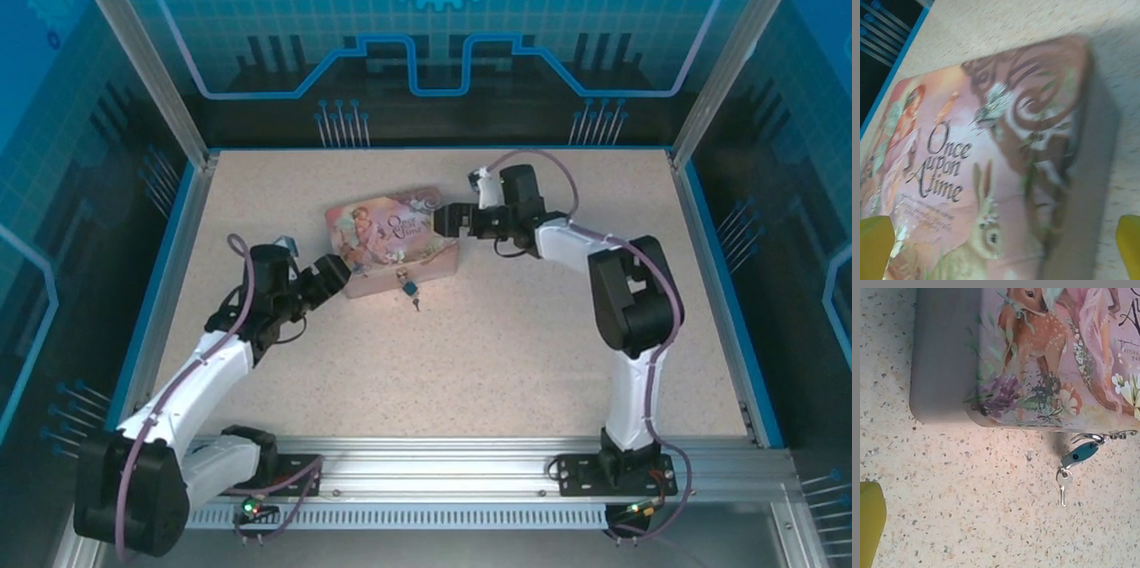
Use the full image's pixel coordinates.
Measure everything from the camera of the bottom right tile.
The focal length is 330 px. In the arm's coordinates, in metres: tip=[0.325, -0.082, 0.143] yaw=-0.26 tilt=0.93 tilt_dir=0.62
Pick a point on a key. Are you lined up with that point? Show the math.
Key: at (1062, 488)
Where the gripper would land if lowered vertically: (877, 470)
Offset right in the image ≈ 0.154 m
Offset up in the image ≈ -0.021 m
Image right, in the arm's axes = (cos(yaw), sin(yaw)) = (cos(-0.26), sin(-0.26)) = (0.966, -0.257)
Image up, in the arm's axes = (-sin(yaw), cos(yaw)) = (0.257, 0.966)
Move = offset right * image right + offset up * image up = 0.154 * (0.966, -0.257) + (-0.021) * (0.257, 0.966) = (0.143, -0.060) m
New position = tip + move = (0.325, -0.082) + (0.143, -0.060) = (0.468, -0.142) m
Distance to move = sqrt(0.143^2 + (-0.060)^2) = 0.155 m
Lined up (within 0.02 m)? 0.155 >= 0.02, so no
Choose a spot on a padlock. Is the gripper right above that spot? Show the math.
Padlock: at (1080, 451)
Where the gripper would land if lowered vertically: (877, 470)
Offset right in the image ≈ 0.146 m
Offset up in the image ≈ 0.010 m
Image right, in the arm's axes = (cos(yaw), sin(yaw)) = (cos(-0.26), sin(-0.26)) = (0.966, -0.257)
Image up, in the arm's axes = (-sin(yaw), cos(yaw)) = (0.257, 0.966)
Move = offset right * image right + offset up * image up = 0.146 * (0.966, -0.257) + 0.010 * (0.257, 0.966) = (0.144, -0.028) m
New position = tip + move = (0.325, -0.082) + (0.144, -0.028) = (0.469, -0.110) m
Distance to move = sqrt(0.144^2 + (-0.028)^2) = 0.147 m
Lined up (within 0.02 m)? 0.147 >= 0.02, so no
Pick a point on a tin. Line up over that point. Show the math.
Tin: at (1086, 303)
Where the gripper would land if lowered vertically: (877, 470)
Offset right in the image ≈ 0.087 m
Offset up in the image ≈ 0.100 m
Image right, in the arm's axes = (cos(yaw), sin(yaw)) = (cos(-0.26), sin(-0.26)) = (0.966, -0.257)
Image up, in the arm's axes = (-sin(yaw), cos(yaw)) = (0.257, 0.966)
Move = offset right * image right + offset up * image up = 0.087 * (0.966, -0.257) + 0.100 * (0.257, 0.966) = (0.110, 0.074) m
New position = tip + move = (0.325, -0.082) + (0.110, 0.074) = (0.435, -0.008) m
Distance to move = sqrt(0.110^2 + 0.074^2) = 0.133 m
Lined up already (within 0.02 m)? 0.133 >= 0.02, so no
